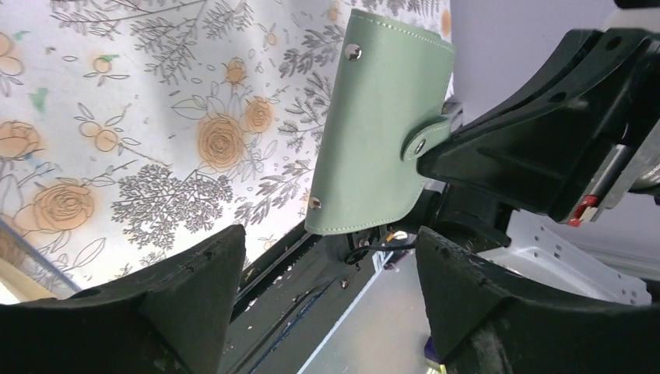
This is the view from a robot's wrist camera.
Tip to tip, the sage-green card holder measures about 10.2 cm.
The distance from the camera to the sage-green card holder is 16.1 cm.
